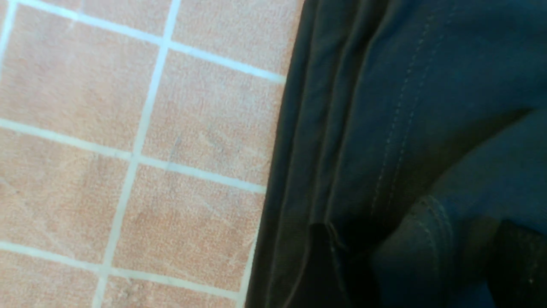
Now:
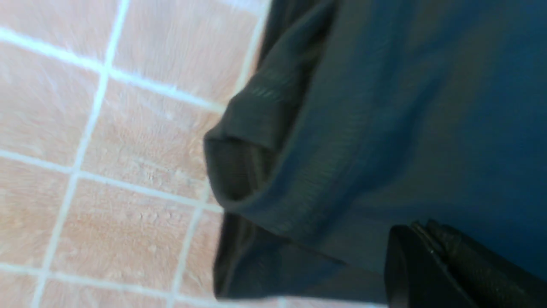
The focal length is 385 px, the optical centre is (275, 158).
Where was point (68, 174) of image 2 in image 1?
out of view
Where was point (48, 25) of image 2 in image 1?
out of view
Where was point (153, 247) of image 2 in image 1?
out of view
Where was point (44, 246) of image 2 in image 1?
out of view
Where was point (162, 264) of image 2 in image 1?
out of view
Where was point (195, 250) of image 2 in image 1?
out of view
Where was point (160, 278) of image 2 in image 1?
out of view
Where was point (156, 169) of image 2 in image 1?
out of view
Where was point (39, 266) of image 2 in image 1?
out of view
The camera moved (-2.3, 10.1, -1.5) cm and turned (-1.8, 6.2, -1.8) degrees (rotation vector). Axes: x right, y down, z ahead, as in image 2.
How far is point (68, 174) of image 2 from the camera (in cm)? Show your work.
In image 1: out of view, so can't triangulate
Depth ~ 14.5 cm
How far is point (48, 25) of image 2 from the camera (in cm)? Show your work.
In image 1: out of view, so can't triangulate
Depth ~ 13.4 cm
